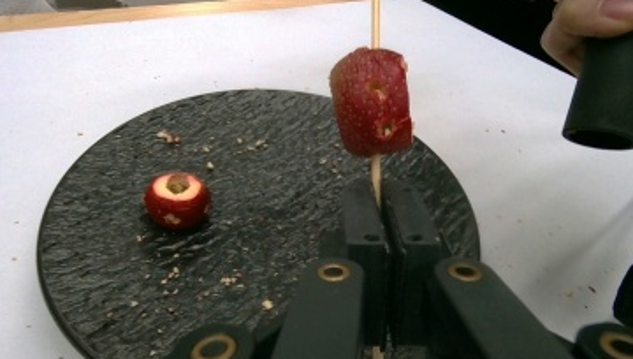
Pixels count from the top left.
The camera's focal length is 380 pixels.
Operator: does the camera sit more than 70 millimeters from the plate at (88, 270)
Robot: Yes
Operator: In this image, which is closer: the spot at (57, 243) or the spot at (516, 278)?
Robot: spot at (57, 243)
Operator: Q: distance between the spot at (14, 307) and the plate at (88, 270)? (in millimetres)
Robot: 37
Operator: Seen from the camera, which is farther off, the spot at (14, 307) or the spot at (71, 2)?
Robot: spot at (71, 2)
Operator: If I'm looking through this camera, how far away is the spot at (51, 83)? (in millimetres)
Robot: 292
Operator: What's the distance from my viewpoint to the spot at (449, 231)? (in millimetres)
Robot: 196
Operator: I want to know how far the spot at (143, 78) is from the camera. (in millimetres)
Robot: 312
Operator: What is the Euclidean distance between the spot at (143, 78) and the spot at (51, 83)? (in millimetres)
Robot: 61
